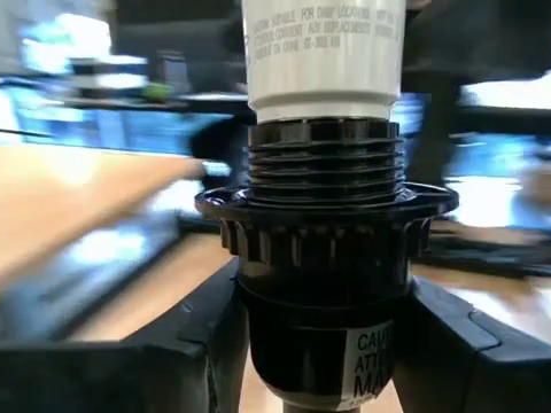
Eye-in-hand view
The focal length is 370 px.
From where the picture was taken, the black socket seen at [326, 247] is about 0.069 m away.
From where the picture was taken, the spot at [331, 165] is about 0.070 m away.
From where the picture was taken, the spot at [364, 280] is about 0.072 m away.
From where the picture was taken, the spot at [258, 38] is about 0.072 m away.
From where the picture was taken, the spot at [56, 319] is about 0.430 m away.
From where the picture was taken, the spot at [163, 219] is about 0.687 m away.
